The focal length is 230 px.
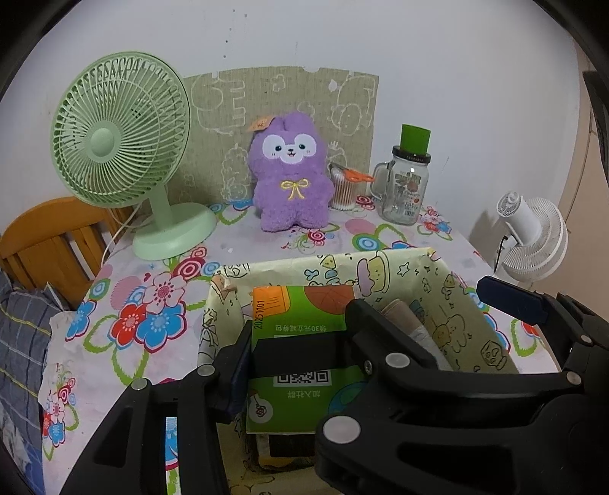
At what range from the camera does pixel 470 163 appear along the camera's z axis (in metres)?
0.497

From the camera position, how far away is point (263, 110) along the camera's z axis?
375 millimetres

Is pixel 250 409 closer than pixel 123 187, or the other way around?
pixel 250 409

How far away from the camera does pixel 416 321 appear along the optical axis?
0.178 meters

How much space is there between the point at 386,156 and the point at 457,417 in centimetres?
54.0

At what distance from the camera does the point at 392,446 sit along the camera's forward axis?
0.116 ft

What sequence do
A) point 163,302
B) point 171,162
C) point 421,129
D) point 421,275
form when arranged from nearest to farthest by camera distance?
point 421,275 → point 171,162 → point 163,302 → point 421,129

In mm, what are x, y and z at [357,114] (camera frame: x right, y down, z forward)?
(104, -315, 404)

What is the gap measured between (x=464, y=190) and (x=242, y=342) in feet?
2.372

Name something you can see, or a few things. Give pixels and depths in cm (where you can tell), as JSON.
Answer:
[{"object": "wooden chair", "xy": [50, 236]}, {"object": "green tissue pack", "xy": [301, 305], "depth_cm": 10.7}, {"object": "green desk fan", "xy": [122, 144], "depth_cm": 17.8}, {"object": "pale yellow fabric basket", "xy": [324, 262], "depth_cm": 18.4}]

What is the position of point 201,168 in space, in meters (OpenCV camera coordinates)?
(-0.223, -0.206, 0.427)

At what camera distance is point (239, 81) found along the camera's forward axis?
1.070 ft

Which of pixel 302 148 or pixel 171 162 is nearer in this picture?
pixel 171 162

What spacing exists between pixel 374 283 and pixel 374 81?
16.96 inches

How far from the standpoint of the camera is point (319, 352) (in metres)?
0.092

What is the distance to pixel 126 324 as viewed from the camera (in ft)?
0.763

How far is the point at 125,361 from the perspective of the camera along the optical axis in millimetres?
194

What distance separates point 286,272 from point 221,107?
386 mm
